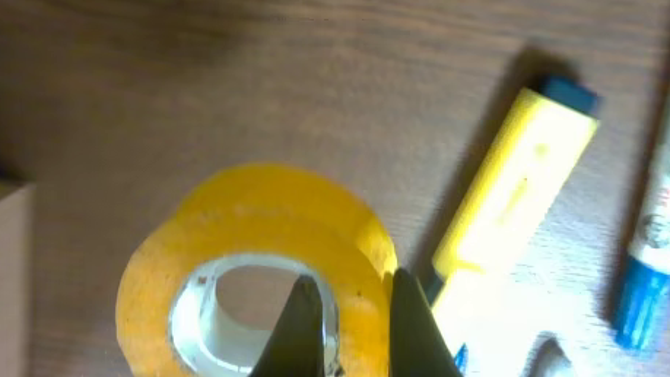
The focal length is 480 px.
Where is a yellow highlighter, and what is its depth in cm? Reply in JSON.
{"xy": [549, 126], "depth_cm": 15.8}
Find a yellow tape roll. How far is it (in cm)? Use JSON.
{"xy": [267, 215], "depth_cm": 8.5}
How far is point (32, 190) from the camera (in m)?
0.182
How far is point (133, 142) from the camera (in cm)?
17.6
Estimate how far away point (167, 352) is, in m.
0.095
